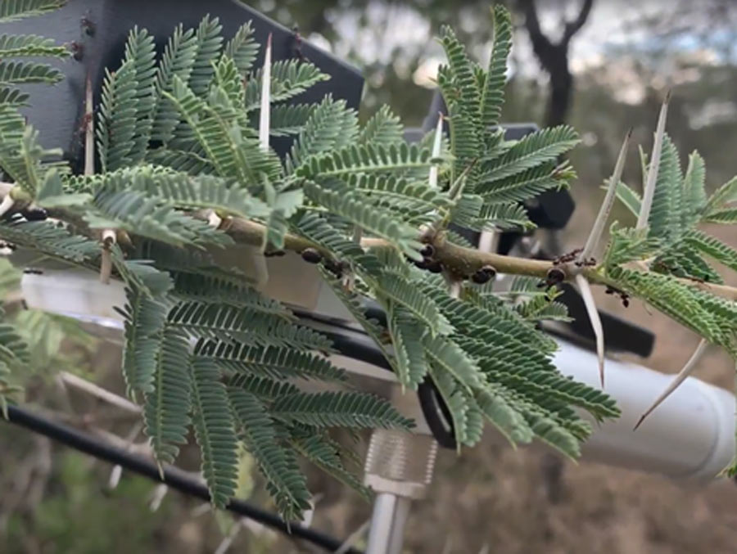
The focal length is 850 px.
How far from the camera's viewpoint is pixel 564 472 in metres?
1.97

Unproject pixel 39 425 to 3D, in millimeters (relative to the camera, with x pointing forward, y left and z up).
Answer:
(643, 248, -112)

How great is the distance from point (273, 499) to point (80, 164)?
0.17 metres

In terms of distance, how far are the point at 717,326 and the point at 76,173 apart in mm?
260

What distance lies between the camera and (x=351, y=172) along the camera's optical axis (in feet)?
0.85

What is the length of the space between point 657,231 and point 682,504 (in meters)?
1.67

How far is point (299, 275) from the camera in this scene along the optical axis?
1.46 feet

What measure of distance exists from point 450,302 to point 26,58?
22 centimetres

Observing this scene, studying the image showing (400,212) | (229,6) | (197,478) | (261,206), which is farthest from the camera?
(197,478)

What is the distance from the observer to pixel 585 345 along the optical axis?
672 mm

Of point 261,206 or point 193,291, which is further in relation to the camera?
point 193,291

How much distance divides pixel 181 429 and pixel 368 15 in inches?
69.8

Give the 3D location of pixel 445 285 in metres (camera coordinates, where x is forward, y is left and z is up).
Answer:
(0.32, -0.03, 0.00)

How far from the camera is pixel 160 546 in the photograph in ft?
6.40

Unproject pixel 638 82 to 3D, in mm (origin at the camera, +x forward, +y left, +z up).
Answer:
(1970, -624, 451)

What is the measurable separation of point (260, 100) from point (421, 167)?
0.36 ft

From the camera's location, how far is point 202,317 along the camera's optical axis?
0.31m

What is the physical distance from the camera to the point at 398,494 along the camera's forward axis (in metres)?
0.53

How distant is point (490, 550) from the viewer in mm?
1904

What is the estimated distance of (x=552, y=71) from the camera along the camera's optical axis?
173 centimetres

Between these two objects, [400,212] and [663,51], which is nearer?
[400,212]

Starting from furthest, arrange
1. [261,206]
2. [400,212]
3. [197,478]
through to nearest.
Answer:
[197,478] > [400,212] > [261,206]

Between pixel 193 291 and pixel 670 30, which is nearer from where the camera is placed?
pixel 193 291
